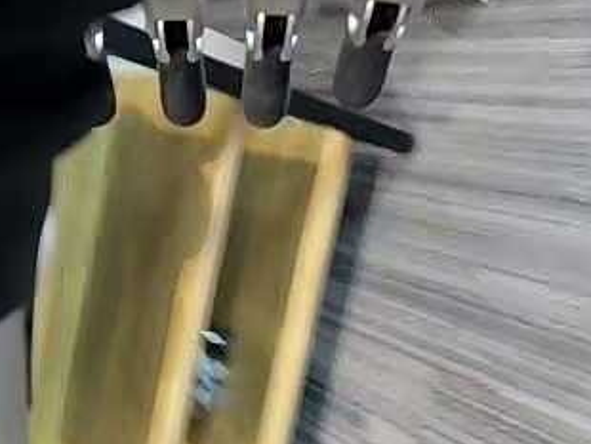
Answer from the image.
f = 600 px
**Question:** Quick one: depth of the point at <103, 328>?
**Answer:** About 25.2 inches

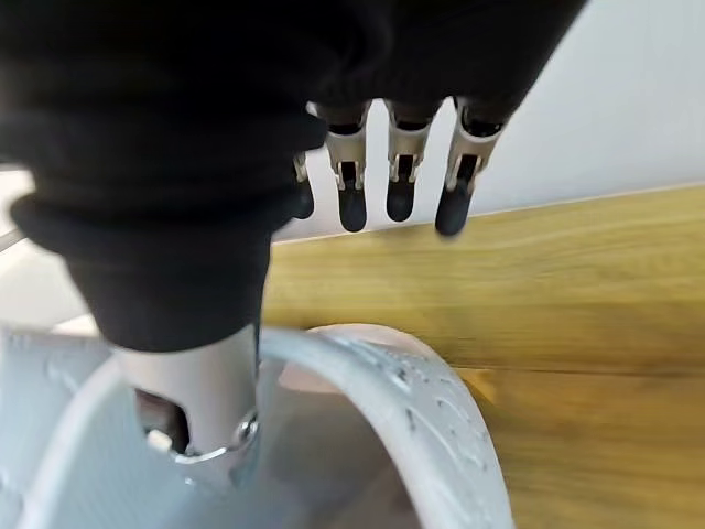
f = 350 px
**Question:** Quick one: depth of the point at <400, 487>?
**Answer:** About 4.8 inches

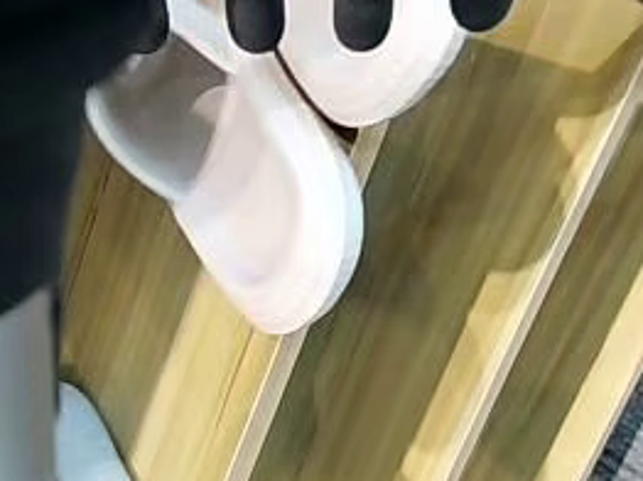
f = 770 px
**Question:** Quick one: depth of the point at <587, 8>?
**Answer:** About 17.4 inches

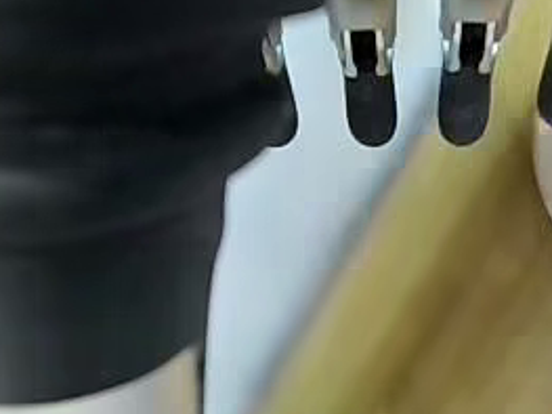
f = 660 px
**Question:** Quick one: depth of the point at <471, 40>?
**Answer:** About 5.3 inches

